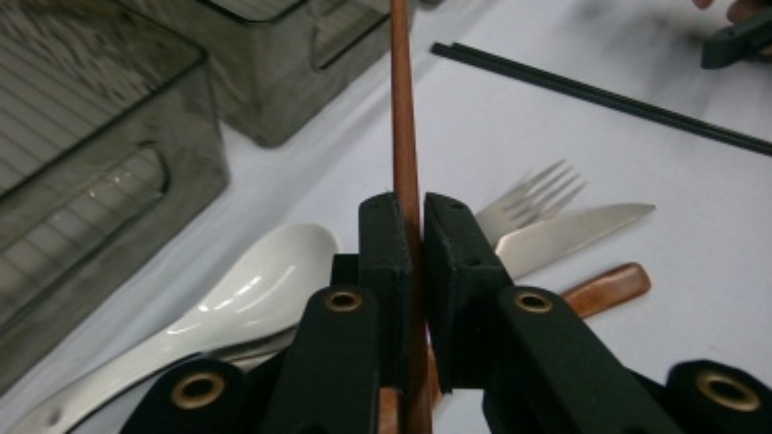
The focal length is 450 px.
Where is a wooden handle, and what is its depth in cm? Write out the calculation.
Position in the image: (621, 283)
Edge pixels: (600, 274), (613, 306)
Size in the image = √((613 - 600)² + (306 - 274)²) = 35 px
Physical size ≈ 1.5 cm
Distance = focal length · physical size / size in the image = 450 · 1.5 / 35 = 19.3 cm
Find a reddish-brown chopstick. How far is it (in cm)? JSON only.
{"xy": [414, 406], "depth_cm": 7.6}
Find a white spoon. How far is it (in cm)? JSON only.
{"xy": [254, 304], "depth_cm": 18.2}
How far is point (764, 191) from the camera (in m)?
0.26
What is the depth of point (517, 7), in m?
0.35
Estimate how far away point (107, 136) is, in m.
0.14
